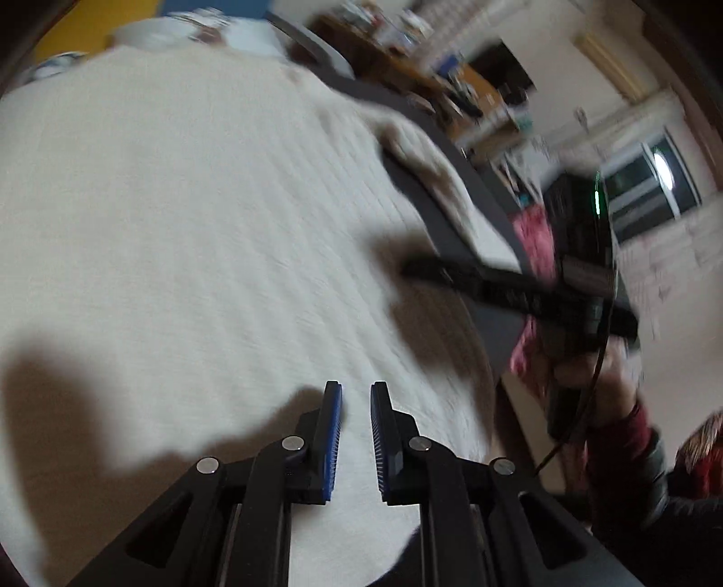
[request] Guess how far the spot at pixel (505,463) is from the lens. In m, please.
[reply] It's 0.067 metres away.
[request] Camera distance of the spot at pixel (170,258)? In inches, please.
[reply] About 4.7 inches.
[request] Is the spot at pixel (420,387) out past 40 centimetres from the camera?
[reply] No.
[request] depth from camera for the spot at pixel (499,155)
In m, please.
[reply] The spot at pixel (499,155) sits about 2.114 metres away.
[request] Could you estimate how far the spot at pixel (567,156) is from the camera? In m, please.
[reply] I'd say 1.780 metres.
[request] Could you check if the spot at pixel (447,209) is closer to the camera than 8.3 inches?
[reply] No.
